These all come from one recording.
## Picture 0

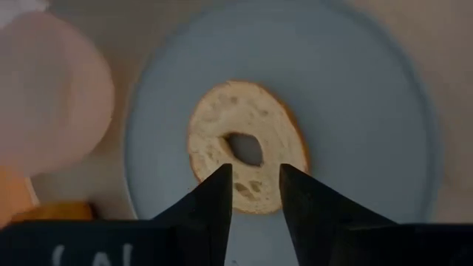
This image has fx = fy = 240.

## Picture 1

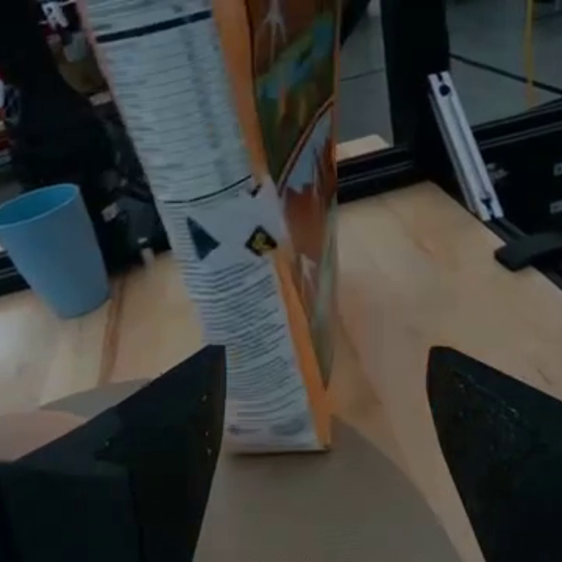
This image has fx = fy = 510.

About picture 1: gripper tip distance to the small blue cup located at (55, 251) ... 378 mm
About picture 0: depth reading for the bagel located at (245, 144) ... 200 mm
